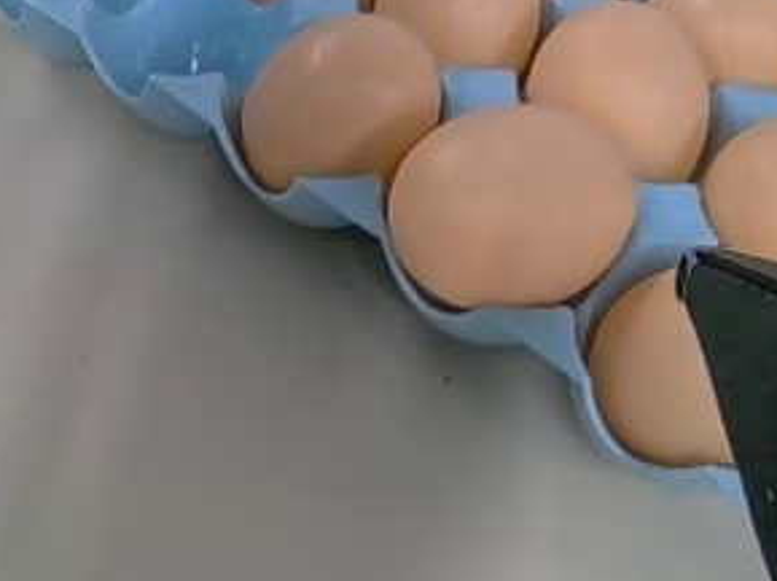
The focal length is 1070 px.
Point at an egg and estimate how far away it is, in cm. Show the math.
Pixel: (512, 203)
Endpoints: (388, 205), (633, 205)
Size in pixels = 633 - 388 = 245 px
Actual size ≈ 4.7 cm
Distance = focal length · actual size / size in pixels = 1070 · 4.7 / 245 = 20.5 cm
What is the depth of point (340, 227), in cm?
23.7
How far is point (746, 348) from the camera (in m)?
0.091
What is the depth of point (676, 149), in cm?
23.2
